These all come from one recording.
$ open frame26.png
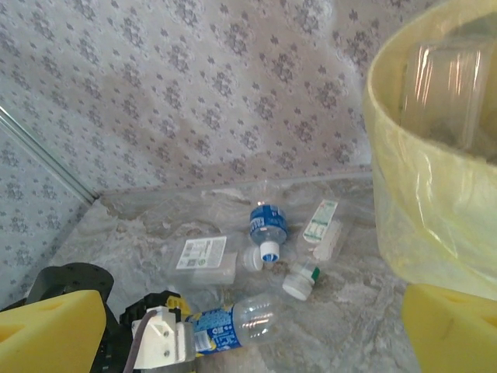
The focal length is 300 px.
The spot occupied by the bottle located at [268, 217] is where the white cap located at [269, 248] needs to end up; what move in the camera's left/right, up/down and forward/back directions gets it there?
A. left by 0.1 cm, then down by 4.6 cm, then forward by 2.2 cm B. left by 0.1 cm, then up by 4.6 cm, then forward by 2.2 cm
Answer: B.
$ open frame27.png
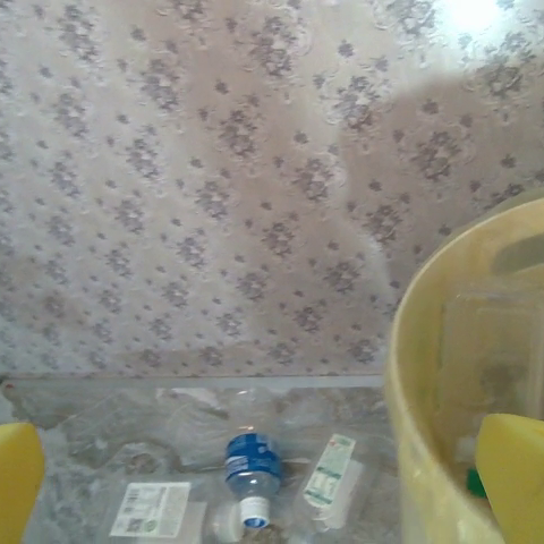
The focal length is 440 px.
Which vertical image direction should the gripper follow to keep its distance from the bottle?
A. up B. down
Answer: A.
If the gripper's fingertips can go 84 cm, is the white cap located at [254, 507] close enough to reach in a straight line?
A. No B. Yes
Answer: B.
